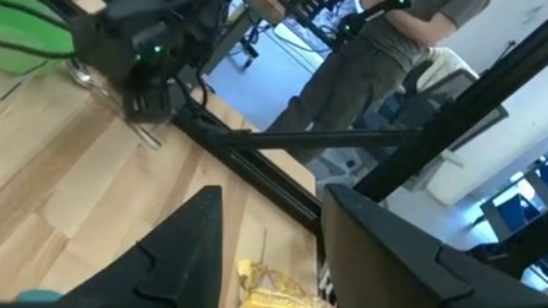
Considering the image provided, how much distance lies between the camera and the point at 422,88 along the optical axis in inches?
133.88

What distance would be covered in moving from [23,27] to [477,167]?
4.17 meters

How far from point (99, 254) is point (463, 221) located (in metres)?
4.53

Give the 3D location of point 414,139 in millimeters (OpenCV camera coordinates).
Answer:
(196, -22, 678)

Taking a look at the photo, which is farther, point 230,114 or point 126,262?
point 230,114

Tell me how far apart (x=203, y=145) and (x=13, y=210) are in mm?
335

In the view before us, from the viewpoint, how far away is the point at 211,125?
72.4 cm

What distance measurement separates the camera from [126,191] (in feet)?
1.73

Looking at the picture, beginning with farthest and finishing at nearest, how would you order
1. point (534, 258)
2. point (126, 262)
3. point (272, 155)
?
point (272, 155) → point (534, 258) → point (126, 262)

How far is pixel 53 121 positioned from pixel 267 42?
13.141ft

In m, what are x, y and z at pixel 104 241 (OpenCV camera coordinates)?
(-0.168, 0.085, 0.458)

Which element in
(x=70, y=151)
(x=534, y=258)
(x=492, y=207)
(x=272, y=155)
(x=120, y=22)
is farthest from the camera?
(x=492, y=207)

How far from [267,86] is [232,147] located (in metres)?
2.95

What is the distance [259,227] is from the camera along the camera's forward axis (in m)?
0.67

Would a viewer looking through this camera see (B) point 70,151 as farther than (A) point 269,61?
No

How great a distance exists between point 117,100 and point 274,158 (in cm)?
31.5

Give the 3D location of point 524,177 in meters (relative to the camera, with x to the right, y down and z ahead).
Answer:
(2.164, 0.191, 4.265)

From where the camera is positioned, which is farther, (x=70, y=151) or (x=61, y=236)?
(x=70, y=151)

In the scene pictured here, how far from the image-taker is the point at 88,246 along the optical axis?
0.44m

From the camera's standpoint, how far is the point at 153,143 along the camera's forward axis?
625 mm

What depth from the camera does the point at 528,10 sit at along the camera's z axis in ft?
13.09

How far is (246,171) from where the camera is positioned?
0.73 meters

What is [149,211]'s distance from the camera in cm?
53.0
